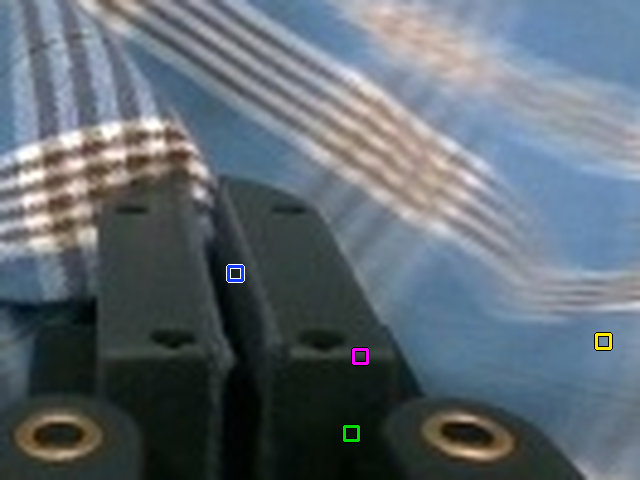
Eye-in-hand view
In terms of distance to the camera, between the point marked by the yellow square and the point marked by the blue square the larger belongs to the point marked by the yellow square.
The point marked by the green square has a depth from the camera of 8.3cm.
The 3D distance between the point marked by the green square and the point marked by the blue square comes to 2.1cm.
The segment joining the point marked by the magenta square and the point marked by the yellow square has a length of 9.9cm.
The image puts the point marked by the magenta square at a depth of 8.2cm.
